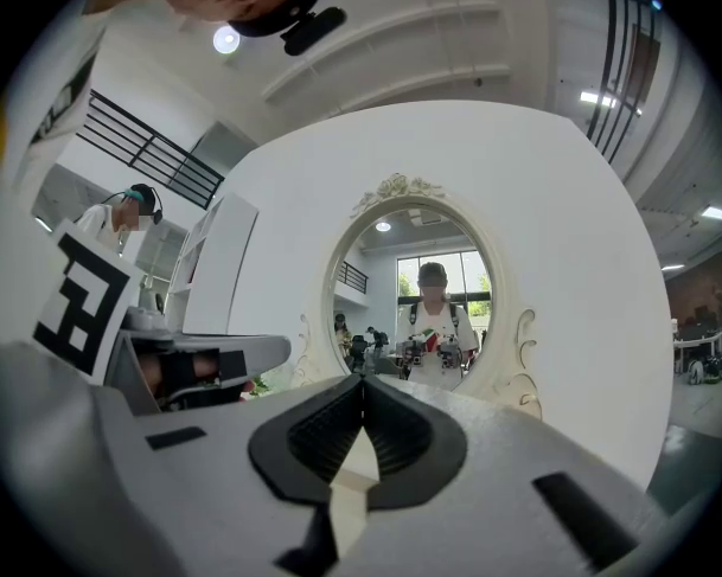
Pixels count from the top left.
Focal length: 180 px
(1) Would you say the spot at pixel (320, 243) sits under 30 centimeters away from the camera? (Y/N)
Solution: N
(2) Would you say the spot at pixel (385, 347) sits under 30 centimeters away from the camera? (Y/N)
Solution: N
(3) Would you say the spot at pixel (369, 260) sits under 94 centimeters away from the camera? (Y/N)
Solution: Y
(4) Would you say the spot at pixel (388, 337) sits under 80 centimeters away from the camera? (Y/N)
Solution: Y
(5) Would you say the spot at pixel (494, 185) sits under 90 centimeters away from the camera? (Y/N)
Solution: Y
(6) Would you say the spot at pixel (280, 180) sits under 200 centimeters away from the camera? (Y/N)
Solution: Y
(7) What depth does the camera see the spot at pixel (494, 231) at (cm)?
Solution: 35.8 centimeters
(8) Between the spot at pixel (494, 231) and the spot at pixel (320, 243), what's the distance (cm)?
Solution: 54.4 centimeters
